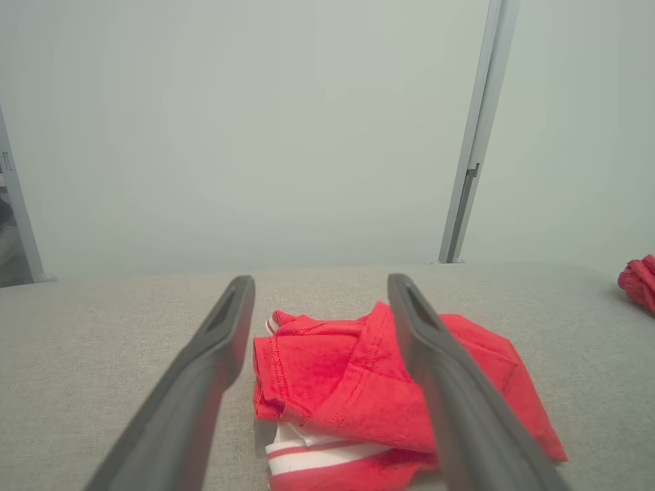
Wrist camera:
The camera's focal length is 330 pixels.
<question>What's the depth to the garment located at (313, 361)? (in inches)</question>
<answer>9.5 inches</answer>
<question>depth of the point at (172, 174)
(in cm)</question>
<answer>68.8 centimeters</answer>
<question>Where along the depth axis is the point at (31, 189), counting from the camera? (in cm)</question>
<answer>64.2 centimeters</answer>
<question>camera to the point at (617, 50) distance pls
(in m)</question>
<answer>0.770 meters</answer>
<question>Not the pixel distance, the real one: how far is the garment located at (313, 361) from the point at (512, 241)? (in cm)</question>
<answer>88.5 centimeters</answer>
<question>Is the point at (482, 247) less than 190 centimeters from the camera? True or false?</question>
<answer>true</answer>
